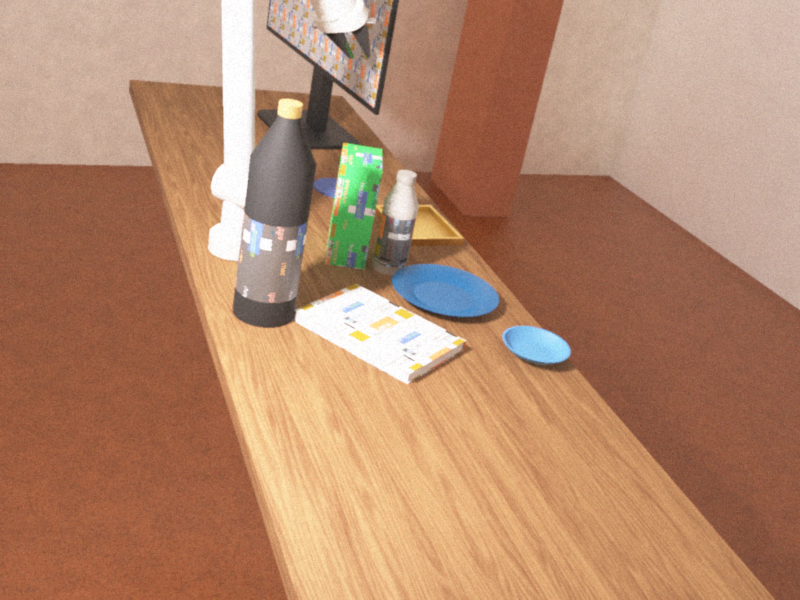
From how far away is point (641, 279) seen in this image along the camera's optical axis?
153.88 inches

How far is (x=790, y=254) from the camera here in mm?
3959

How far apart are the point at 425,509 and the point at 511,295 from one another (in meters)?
0.587

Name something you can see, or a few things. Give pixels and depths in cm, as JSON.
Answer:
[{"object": "bowl", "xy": [536, 345], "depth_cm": 144.5}, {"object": "box", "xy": [354, 206], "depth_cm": 151.9}]

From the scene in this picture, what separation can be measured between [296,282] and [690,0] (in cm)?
365.8

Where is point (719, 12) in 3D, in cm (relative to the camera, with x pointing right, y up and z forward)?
(140.1, 126.0, 426.6)

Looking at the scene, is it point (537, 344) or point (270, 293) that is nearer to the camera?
point (270, 293)

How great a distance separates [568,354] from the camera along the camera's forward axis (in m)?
1.408

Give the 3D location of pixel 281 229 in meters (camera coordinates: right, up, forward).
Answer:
(-0.157, 0.093, 1.287)

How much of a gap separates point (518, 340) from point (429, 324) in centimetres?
13.9

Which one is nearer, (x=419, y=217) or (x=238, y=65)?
(x=238, y=65)

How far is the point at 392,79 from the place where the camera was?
4256mm

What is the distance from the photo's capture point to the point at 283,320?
1.364 m

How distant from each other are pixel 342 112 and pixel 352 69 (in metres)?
0.384

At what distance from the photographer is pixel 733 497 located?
2.695 m

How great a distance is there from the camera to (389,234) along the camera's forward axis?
5.053 feet

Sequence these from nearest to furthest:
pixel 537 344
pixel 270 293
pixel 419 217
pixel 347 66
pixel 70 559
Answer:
1. pixel 270 293
2. pixel 537 344
3. pixel 419 217
4. pixel 347 66
5. pixel 70 559

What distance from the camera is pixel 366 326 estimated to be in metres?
1.377
